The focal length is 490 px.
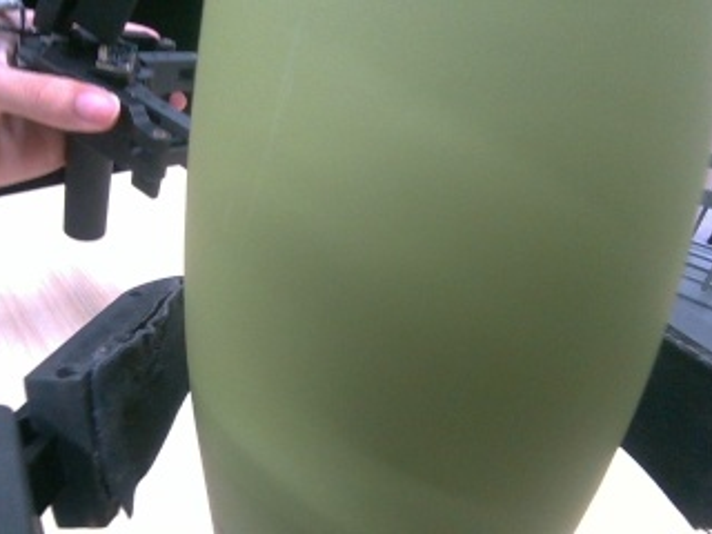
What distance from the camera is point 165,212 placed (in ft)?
1.35

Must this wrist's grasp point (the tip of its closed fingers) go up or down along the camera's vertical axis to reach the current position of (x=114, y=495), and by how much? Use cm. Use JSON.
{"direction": "down", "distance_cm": 2.6}

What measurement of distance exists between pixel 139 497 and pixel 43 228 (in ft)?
0.87

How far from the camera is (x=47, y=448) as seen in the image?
6.1cm

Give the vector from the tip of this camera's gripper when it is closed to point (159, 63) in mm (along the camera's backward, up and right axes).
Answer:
(-145, 117, -111)

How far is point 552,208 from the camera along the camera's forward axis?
0.05m

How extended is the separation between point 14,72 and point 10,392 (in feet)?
0.49

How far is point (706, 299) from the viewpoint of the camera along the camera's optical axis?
1.038ft

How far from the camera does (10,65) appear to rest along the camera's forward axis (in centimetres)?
20.1

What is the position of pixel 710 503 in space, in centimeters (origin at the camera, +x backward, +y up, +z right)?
(-7.0, -3.3, 5.0)

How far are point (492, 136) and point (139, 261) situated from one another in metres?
0.34

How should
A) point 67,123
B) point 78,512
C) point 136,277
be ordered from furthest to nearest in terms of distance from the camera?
point 136,277, point 67,123, point 78,512

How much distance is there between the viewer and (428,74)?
4.5cm

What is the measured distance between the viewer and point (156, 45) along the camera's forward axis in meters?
0.28

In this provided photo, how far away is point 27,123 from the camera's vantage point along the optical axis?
23.7 cm

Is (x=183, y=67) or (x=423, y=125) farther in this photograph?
(x=183, y=67)

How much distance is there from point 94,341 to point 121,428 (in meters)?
0.01

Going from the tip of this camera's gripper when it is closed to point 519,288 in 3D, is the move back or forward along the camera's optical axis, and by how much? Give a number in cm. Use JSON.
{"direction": "back", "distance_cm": 6.3}

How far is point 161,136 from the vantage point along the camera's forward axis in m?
0.20

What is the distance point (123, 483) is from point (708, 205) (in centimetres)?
31.0

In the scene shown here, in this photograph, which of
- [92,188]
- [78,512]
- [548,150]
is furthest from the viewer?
[92,188]

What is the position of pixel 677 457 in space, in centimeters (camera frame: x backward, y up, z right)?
(-7.4, -2.9, 4.8)

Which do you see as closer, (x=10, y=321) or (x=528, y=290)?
(x=528, y=290)

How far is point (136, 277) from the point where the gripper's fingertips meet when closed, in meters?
0.26

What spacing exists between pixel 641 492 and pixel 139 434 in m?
0.23

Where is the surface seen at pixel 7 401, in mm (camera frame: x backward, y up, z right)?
(-226, -65, -169)

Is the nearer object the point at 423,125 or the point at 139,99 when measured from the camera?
the point at 423,125
